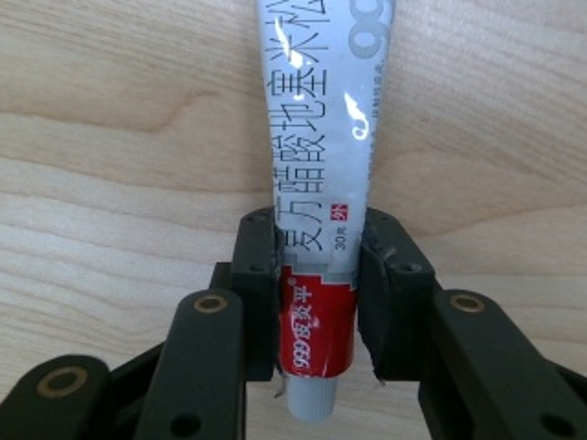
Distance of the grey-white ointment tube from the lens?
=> That's 7.2 cm.
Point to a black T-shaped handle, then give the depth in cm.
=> I can't spot any black T-shaped handle.
